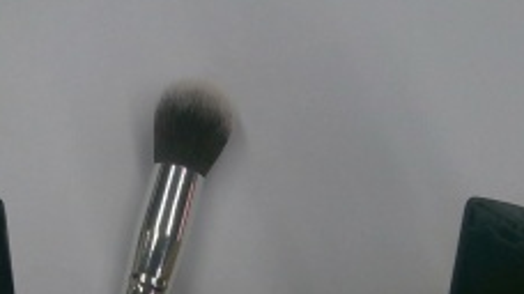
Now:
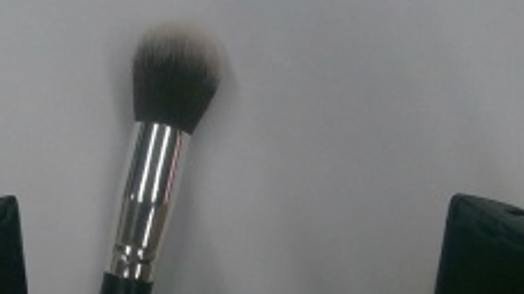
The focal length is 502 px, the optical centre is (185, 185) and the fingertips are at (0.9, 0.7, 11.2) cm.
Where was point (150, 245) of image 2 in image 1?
[164, 275]
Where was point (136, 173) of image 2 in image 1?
[154, 209]
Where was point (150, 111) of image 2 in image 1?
[169, 153]
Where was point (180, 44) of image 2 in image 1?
[199, 97]
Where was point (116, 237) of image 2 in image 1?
[132, 267]
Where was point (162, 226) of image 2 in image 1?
[175, 258]
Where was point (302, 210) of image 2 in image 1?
[302, 253]
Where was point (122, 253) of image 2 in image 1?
[138, 281]
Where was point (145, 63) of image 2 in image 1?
[167, 112]
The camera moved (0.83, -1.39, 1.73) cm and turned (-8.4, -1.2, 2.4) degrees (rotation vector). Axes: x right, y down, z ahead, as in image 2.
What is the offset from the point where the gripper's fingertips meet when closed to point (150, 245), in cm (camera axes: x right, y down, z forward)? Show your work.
Match in image 1: (164, 275)
Lens distortion: small
Without the rotation = (164, 275) rotated by (8.4, 1.2, -2.4) degrees = (177, 201)
Disparity in y = 201 − 245 = -44 px
Pixels from centre = 201 − 185 = 16 px
Depth = (focal length × move down − pixels from centre × move ahead) ÷ disparity = (502 × (-1.39) − 16 × 1.73) ÷ (-44) = (-697.78 − 27.68) ÷ (-44) = -725.46 ÷ (-44) = 16.5 cm
Right of the camera = (x − centre x) × depth ÷ focal length = (150 − 185) × 16.5 ÷ 502 = -1.2 cm
Down from the camera = (y − centre y) × depth ÷ focal length = (245 − 185) × 16.5 ÷ 502 = 2.0 cm
Offset = (right, down, depth) − fingertips = (-1.2, 2.0, 16.5) − (0.9, 0.7, 11.2) = (-2.1, 1.3, 5.3) cm
Between the fingers? no
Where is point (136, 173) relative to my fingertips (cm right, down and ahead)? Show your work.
Match in image 1: (154, 209)
Lens distortion: small
Without the rotation = (154, 209) rotated by (8.4, 1.2, -2.4) degrees = (164, 136)
Disparity in y = 136 − 173 = -37 px
Pixels from centre = 136 − 185 = -49 px
Depth = (focal length × move down − pixels from centre × move ahead) ÷ disparity = (502 × (-1.39) − (-49) × 1.73) ÷ (-37) = (-697.78 − (-84.77)) ÷ (-37) = -613.01 ÷ (-37) = 16.6 cm
Right of the camera = (x − centre x) × depth ÷ focal length = (136 − 185) × 16.6 ÷ 502 = -1.6 cm
Down from the camera = (y − centre y) × depth ÷ focal length = (173 − 185) × 16.6 ÷ 502 = -0.4 cm
Offset = (right, down, depth) − fingertips = (-1.6, -0.4, 16.6) − (0.9, 0.7, 11.2) = (-2.5, -1.1, 5.4) cm
Between the fingers? no
